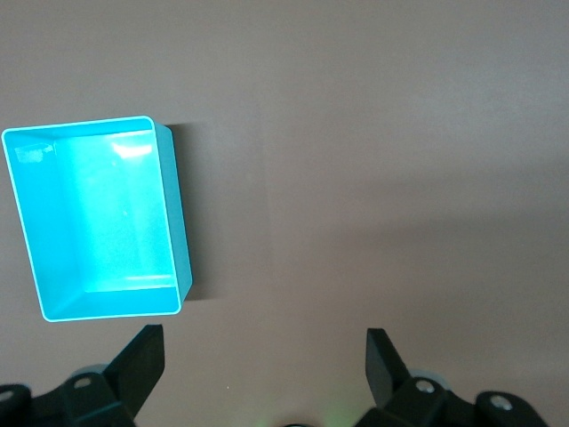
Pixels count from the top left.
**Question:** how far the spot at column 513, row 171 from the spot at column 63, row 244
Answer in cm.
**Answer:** 84.1cm

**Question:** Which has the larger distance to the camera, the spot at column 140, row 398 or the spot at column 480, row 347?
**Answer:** the spot at column 480, row 347

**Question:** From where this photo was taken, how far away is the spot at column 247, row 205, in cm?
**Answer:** 64.0cm

